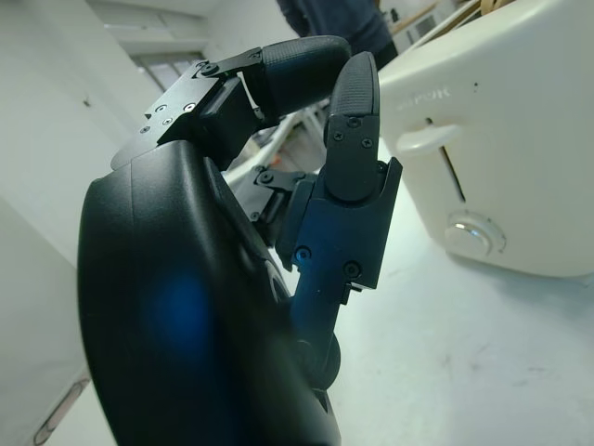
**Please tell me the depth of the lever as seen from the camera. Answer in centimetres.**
16

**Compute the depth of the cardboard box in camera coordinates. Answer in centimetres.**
Cardboard box not found.

